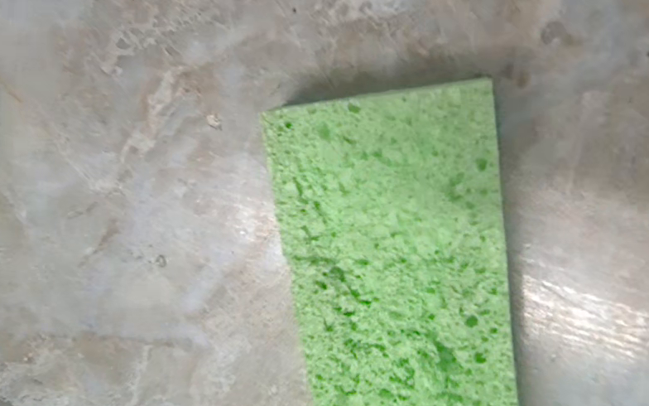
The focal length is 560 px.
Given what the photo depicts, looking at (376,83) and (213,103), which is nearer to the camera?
(376,83)

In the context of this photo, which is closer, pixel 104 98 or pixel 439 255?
pixel 439 255

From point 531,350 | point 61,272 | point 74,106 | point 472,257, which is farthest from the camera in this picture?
point 61,272

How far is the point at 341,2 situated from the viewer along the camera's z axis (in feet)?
0.56

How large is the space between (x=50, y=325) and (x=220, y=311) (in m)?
0.09

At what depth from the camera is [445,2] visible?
6.25 inches

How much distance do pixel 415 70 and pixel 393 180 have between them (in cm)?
3.3

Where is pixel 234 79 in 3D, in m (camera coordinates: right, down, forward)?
(-0.029, -0.039, 0.193)

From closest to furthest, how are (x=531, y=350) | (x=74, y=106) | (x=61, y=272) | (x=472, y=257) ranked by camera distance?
(x=472, y=257) → (x=531, y=350) → (x=74, y=106) → (x=61, y=272)

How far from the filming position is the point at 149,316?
0.24 m

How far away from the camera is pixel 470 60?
0.16m

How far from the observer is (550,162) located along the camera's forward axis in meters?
0.16

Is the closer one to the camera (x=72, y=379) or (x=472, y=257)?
(x=472, y=257)

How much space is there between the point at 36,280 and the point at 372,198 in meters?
0.17

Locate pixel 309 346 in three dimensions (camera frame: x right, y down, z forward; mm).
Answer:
(-4, 45, 187)

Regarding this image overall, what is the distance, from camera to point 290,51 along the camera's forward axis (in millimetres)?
182

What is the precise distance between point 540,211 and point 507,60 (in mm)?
43

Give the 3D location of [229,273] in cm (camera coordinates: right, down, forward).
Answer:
(-3.5, 2.5, 21.5)

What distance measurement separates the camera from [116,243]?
0.23m

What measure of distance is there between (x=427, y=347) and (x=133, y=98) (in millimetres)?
133

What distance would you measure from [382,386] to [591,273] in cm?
7.4

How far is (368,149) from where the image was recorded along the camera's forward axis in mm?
161

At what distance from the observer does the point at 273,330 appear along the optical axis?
214mm
